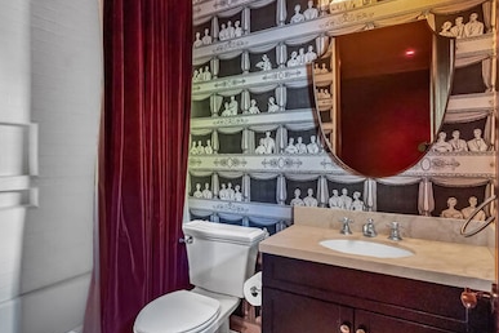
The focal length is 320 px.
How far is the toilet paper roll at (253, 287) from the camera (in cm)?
166.4
